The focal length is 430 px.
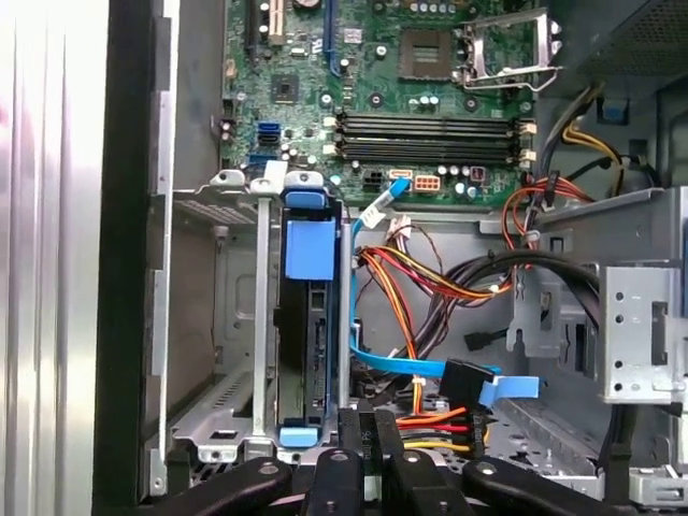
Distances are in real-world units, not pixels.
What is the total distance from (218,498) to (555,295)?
268 millimetres

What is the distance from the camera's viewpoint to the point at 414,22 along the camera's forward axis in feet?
1.11

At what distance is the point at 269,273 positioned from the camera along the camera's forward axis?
19.8 centimetres

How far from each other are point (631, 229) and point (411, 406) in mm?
161

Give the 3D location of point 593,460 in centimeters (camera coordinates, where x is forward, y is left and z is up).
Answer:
(21.5, -12.8, -10.1)

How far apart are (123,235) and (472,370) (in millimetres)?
147

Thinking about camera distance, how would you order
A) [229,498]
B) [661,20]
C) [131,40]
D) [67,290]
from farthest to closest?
[67,290] > [661,20] > [131,40] > [229,498]

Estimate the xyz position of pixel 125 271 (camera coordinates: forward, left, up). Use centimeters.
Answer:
(17.5, 9.1, -0.3)

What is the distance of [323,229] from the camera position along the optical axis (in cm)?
19.3

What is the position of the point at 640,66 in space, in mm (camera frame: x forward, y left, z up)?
(298, -210, 140)

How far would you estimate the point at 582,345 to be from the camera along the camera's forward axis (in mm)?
339

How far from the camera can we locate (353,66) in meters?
0.34

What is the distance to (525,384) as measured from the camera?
159mm

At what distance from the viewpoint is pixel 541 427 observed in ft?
0.81

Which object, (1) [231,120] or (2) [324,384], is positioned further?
(1) [231,120]

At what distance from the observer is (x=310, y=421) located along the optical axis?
0.645 ft

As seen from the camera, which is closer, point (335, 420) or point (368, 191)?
point (335, 420)

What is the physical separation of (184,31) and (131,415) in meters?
0.23

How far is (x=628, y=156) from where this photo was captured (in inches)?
13.64

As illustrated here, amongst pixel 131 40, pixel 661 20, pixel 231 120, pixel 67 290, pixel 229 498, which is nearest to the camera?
pixel 229 498

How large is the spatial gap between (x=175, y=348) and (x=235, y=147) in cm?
16.7

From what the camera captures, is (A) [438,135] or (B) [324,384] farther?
(A) [438,135]

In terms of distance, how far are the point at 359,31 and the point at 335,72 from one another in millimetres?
45
